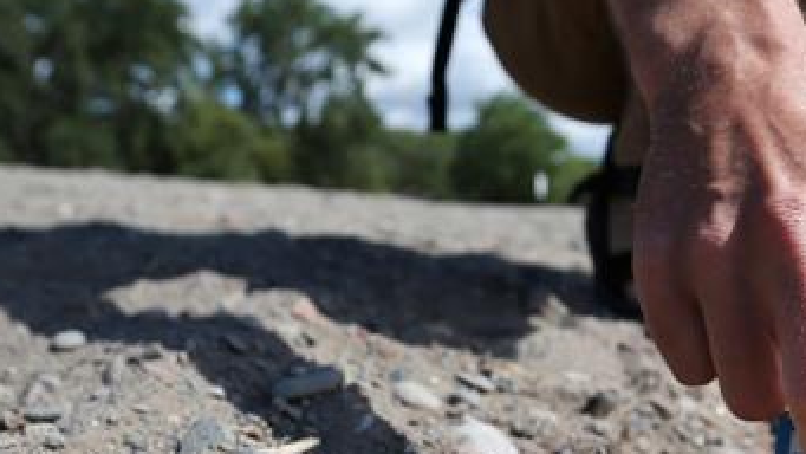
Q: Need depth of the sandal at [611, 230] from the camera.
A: Depth: 64.4 cm.
